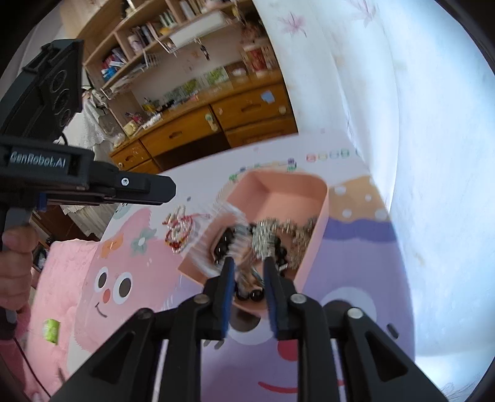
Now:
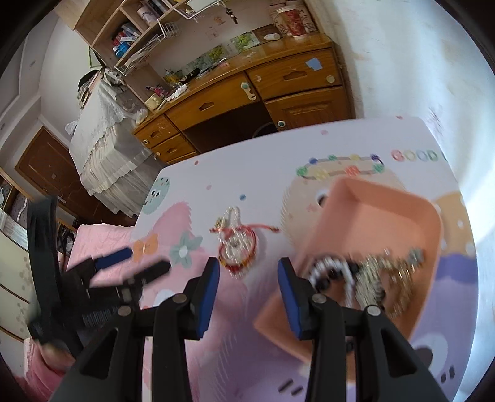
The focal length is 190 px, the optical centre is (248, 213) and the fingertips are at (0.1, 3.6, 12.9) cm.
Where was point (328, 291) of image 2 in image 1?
[238, 251]
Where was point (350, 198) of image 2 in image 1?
[261, 189]
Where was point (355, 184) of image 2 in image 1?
[262, 175]
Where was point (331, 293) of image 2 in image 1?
[242, 253]
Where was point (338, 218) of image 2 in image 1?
[251, 202]
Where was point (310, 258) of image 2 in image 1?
[224, 227]
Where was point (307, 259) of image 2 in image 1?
[221, 228]
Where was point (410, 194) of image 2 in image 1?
[300, 174]
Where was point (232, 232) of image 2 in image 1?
[177, 222]
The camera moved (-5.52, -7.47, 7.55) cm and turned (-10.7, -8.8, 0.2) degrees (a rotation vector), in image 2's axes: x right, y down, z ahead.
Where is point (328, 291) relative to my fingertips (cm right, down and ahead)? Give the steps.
Same point in image 1: (238, 251)
Lens distortion: too large to triangulate
Estimated depth ≈ 14.7 cm
Right of the camera ≈ 7.1 cm
Down from the camera ≈ 7.0 cm
Offset = (right, down, depth) − fingertips = (7.1, 7.0, 14.7) − (0.1, 3.6, 12.9) = (7.0, 3.4, 1.8) cm
Would closing now pinch that exact spot? no
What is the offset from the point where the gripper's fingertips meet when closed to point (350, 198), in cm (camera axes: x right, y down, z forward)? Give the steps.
Same point in image 1: (261, 189)
Lens distortion: too large to triangulate
Estimated depth ≈ 20.0 cm
Right of the camera ≈ 11.9 cm
Down from the camera ≈ -1.7 cm
Offset = (right, down, depth) − fingertips = (11.9, -1.7, 20.0) − (0.1, 3.6, 12.9) = (11.8, -5.3, 7.1) cm
Would closing now pinch that exact spot? no
